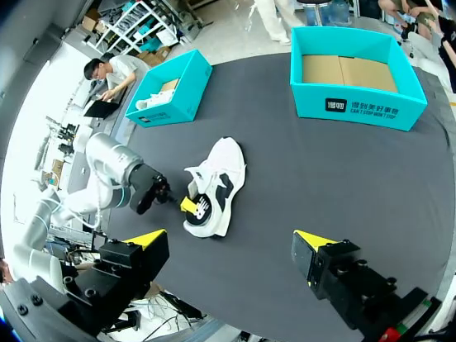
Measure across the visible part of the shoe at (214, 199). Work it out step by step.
Actual size ≈ 26.3 cm
Edge pixels: (213, 235), (216, 142)
Size in pixels = sqrt((216 - 213)^2 + (235 - 142)^2) = 93 px
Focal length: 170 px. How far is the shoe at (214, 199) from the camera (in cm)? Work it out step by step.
Distance from the camera = focal length * actual size / size in pixels = 170 * 26.3 / 93 = 48.1 cm
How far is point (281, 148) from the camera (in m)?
0.466
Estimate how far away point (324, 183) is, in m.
0.388
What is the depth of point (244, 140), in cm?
52.7
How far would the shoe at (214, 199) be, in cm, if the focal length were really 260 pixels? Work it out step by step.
Distance from the camera = focal length * actual size / size in pixels = 260 * 26.3 / 93 = 73.5 cm
